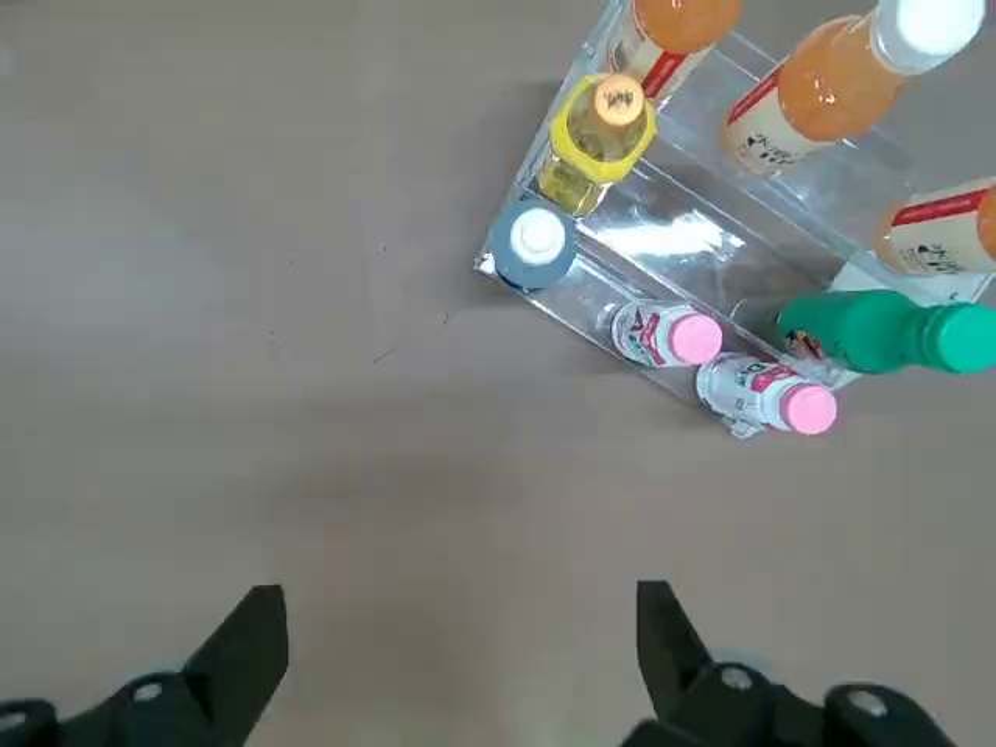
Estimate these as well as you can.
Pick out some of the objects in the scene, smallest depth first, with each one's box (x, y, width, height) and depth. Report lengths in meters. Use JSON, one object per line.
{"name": "yellow bottle", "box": [722, 0, 263, 176], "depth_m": 0.308}
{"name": "yellow bottle", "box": [538, 75, 117, 141], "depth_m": 0.343}
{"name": "green bottle", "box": [777, 289, 219, 85], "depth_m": 0.435}
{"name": "blue bottle with white cap", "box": [487, 199, 90, 90], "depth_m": 0.436}
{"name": "white bottle with pink cap", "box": [612, 300, 110, 67], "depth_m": 0.521}
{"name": "white bottle with pink cap", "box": [696, 353, 141, 81], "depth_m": 0.551}
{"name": "clear plastic tray", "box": [507, 0, 483, 386], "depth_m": 0.563}

